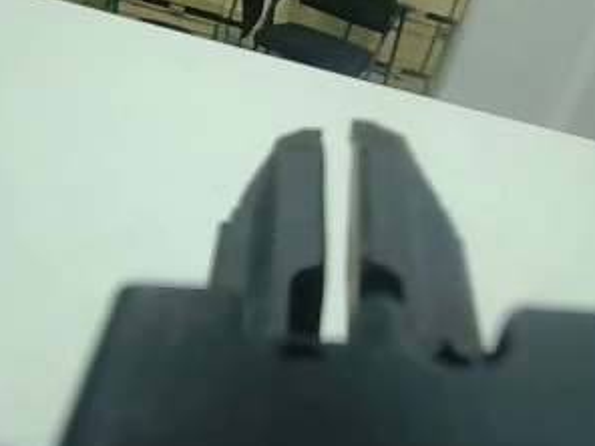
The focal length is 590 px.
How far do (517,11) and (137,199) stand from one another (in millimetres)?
2751

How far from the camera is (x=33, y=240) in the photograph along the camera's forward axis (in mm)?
272

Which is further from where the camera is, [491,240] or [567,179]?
[567,179]

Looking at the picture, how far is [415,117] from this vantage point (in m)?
0.61

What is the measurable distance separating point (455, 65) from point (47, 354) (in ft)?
9.26

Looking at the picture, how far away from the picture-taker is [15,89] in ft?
1.33

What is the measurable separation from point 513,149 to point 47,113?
45.2cm

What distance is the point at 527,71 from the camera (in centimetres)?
277.3

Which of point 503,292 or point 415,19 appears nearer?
point 503,292

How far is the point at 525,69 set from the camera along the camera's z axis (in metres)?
2.77

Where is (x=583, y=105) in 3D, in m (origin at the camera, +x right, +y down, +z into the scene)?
(1.415, -0.580, 2.825)

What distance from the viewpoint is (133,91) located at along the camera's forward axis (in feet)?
1.51

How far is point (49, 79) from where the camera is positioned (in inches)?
17.03

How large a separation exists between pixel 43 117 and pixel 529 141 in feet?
1.68

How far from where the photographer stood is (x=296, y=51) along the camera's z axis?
2334 millimetres

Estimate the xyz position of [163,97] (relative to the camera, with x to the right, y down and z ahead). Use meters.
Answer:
(-0.104, -0.098, 0.465)

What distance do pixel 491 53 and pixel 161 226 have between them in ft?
9.06

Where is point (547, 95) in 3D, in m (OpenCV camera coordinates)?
(1.230, -0.627, 2.819)

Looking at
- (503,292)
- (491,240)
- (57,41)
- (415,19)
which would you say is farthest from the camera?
(415,19)

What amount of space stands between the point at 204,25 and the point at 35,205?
8.574 feet

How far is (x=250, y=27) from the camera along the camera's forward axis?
2487 millimetres

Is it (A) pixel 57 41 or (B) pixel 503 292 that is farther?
(A) pixel 57 41

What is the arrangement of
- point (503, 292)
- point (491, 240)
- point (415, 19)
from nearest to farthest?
point (503, 292), point (491, 240), point (415, 19)
